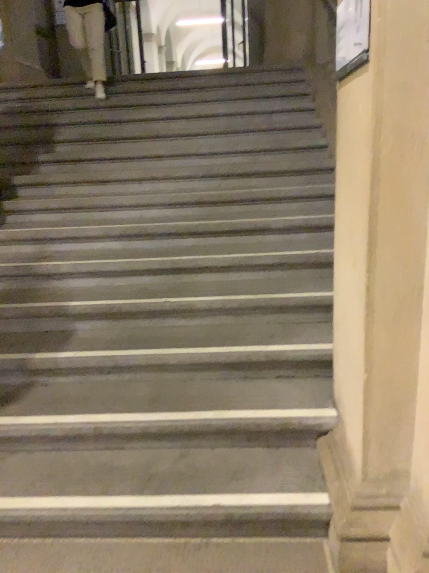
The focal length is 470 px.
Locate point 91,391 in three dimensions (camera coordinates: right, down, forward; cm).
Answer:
(-56, 52, 219)

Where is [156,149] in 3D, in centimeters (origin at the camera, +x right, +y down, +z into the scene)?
(-48, -109, 395)

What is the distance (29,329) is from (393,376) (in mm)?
1881

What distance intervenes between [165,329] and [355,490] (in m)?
1.22

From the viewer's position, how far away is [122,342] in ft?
7.89

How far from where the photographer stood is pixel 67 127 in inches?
176

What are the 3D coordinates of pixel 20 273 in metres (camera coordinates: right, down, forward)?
(-1.18, -0.04, 2.87)

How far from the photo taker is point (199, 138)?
4062 mm

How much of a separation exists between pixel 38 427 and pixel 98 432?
0.27 metres

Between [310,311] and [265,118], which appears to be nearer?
[310,311]

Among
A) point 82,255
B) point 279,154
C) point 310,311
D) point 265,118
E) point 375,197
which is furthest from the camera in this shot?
point 265,118

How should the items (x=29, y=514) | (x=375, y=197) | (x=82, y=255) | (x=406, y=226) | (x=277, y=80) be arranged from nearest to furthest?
1. (x=406, y=226)
2. (x=375, y=197)
3. (x=29, y=514)
4. (x=82, y=255)
5. (x=277, y=80)

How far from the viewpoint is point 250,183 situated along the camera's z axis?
349cm

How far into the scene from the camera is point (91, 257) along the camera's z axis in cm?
292

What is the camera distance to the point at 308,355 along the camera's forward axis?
2203 mm

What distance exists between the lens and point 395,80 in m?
1.25

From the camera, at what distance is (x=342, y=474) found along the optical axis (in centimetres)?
170

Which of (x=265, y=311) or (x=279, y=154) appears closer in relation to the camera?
(x=265, y=311)

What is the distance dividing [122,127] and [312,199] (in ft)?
6.68

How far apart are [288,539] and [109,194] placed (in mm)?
2550

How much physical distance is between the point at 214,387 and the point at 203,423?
197 millimetres

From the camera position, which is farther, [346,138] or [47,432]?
[47,432]

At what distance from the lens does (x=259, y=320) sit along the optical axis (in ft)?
8.09
